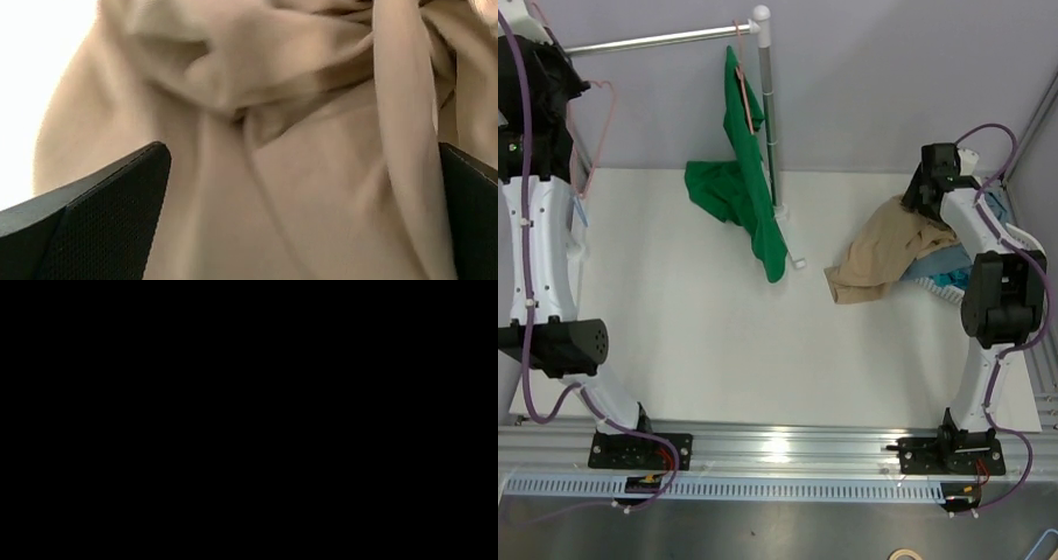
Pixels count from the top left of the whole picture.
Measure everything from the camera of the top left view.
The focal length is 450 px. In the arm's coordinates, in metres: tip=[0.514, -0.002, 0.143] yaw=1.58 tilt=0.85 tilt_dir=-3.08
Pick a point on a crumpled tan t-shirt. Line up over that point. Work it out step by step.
Crumpled tan t-shirt: at (278, 106)
Where the gripper would land: (303, 143)
Gap right in the picture: about -0.011 m
Gap up in the picture: about 0.012 m
Picture right, in the arm's axes = (cos(yaw), sin(yaw)) = (cos(1.58), sin(1.58)) = (-0.009, 1.000)
Picture up, in the arm's axes = (-sin(yaw), cos(yaw)) = (-1.000, -0.009)
Move = gap right * picture right + gap up * picture up = -0.011 * (-0.009, 1.000) + 0.012 * (-1.000, -0.009) = (-0.012, -0.011) m
New position = tip + move = (0.514, -0.002) + (-0.012, -0.011) = (0.502, -0.013) m
Distance to move = sqrt((-0.012)^2 + (-0.011)^2) = 0.016 m
Lined up before moving (within 0.02 m)? 0.016 < 0.02, so yes
